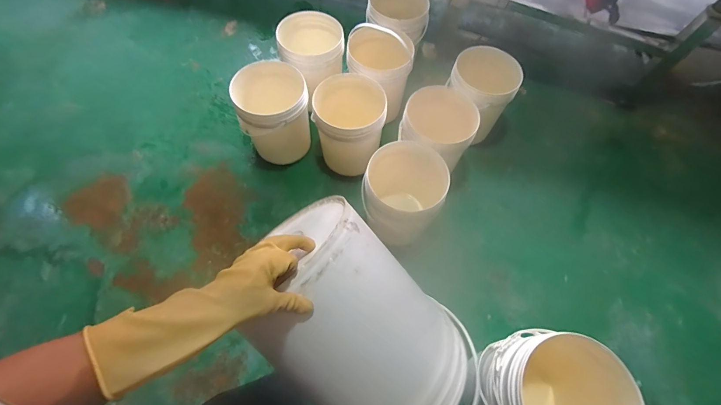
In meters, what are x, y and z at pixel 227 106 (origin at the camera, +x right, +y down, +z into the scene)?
(-0.718, -0.520, 1.870)

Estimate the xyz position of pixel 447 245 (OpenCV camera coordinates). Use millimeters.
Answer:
(400, 196, 1528)

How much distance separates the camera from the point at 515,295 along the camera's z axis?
1.439 meters

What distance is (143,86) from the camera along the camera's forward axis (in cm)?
193.4

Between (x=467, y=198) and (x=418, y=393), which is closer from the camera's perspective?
(x=418, y=393)

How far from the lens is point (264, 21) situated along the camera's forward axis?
2278 mm

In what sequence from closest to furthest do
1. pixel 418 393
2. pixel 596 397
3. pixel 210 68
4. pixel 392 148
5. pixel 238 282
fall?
pixel 238 282
pixel 418 393
pixel 596 397
pixel 392 148
pixel 210 68

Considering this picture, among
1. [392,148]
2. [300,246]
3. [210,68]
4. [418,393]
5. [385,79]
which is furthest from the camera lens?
[210,68]

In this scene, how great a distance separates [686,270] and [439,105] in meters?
1.400

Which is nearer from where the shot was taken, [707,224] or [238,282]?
[238,282]

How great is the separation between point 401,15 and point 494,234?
1.274m

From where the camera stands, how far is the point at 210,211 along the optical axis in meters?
1.655

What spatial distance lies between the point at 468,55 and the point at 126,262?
1750 mm

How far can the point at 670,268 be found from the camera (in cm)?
154.9

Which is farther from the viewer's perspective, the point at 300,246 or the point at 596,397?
the point at 596,397

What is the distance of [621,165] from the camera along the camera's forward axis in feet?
5.726

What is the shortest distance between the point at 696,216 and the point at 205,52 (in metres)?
2.854

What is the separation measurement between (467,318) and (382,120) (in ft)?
3.006

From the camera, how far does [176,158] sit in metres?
1.703

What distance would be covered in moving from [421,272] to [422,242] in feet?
0.450

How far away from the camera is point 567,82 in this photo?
202.4 centimetres

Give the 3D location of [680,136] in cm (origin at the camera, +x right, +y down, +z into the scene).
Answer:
(198.7, -40.9, 202.8)

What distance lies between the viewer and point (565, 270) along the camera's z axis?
1.499m
